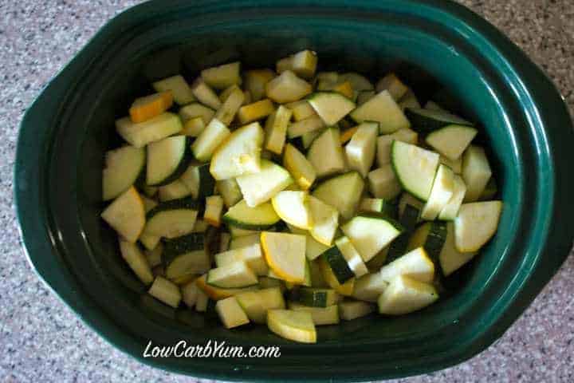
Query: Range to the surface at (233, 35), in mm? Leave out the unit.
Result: 557
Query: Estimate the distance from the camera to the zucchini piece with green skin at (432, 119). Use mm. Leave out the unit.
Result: 578
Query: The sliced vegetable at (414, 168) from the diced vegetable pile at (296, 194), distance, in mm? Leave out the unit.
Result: 72
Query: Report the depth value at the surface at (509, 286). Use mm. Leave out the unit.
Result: 525
